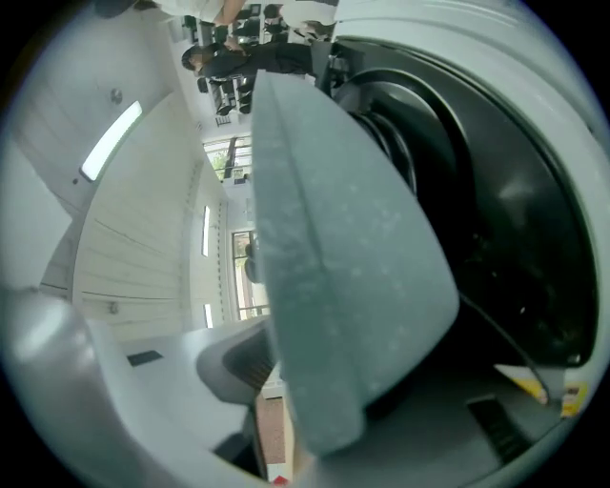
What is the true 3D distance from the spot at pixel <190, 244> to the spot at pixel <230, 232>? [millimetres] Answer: 2187 mm
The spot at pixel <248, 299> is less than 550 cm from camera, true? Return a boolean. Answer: True
